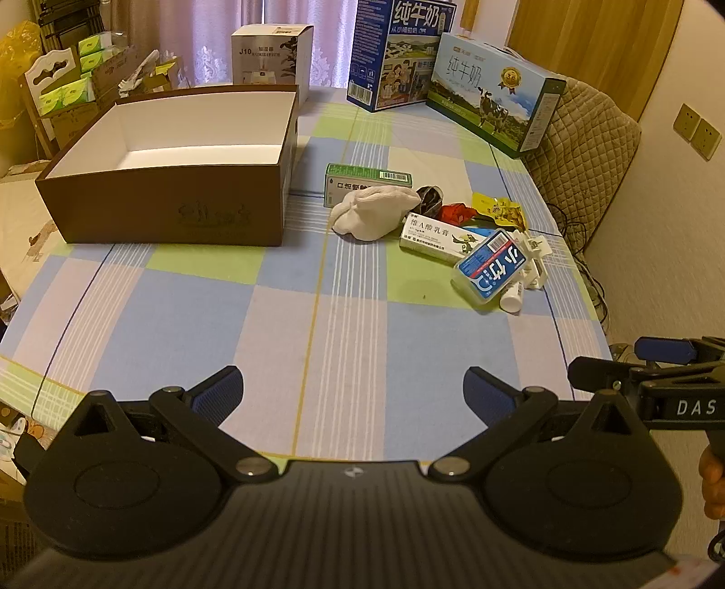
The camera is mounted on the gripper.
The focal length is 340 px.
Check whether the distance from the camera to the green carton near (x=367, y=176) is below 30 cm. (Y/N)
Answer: N
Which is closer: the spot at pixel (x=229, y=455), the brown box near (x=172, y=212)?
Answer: the spot at pixel (x=229, y=455)
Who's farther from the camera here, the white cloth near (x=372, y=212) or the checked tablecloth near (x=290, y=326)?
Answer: the white cloth
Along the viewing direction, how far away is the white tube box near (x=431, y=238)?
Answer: 39.1 cm
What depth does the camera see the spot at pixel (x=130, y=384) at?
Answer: 26.1 cm
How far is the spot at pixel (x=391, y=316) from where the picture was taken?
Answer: 34.7 cm
